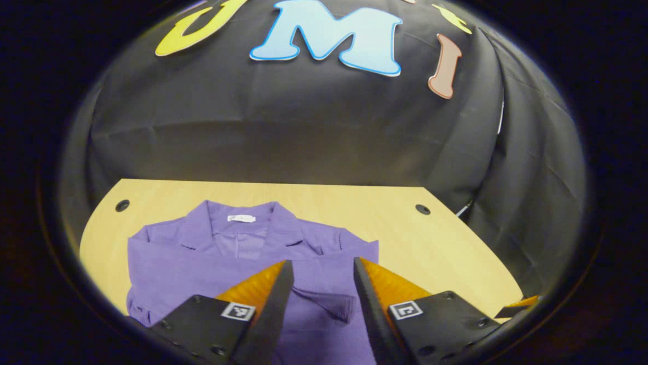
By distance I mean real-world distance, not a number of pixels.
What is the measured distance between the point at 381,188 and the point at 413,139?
0.20 meters

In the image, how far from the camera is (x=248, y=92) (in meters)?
0.35

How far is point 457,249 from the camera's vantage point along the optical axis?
1.012 ft

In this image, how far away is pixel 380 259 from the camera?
0.916 ft

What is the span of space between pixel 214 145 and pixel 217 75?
0.709 ft

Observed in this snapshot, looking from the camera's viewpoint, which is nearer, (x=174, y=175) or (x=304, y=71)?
(x=304, y=71)

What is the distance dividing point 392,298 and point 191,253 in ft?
0.91

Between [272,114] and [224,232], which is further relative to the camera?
[272,114]

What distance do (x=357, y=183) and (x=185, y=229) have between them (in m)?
0.47

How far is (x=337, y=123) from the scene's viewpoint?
41.8cm

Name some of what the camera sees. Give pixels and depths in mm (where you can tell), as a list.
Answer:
- purple garment (191, 261): 182 mm
- collar (241, 222): 299 mm
- folded sleeve (326, 304)
- wooden table (439, 250): 308 mm

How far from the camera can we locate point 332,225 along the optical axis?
1.149ft

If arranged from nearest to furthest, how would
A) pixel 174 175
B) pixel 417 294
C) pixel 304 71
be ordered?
1. pixel 417 294
2. pixel 304 71
3. pixel 174 175

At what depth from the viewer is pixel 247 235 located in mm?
277

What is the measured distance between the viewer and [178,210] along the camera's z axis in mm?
291

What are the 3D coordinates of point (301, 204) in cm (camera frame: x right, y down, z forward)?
(-5.2, 5.8, 40.7)

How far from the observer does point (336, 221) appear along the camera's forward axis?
364mm

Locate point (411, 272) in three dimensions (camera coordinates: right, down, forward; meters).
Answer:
(0.160, 0.183, 0.252)
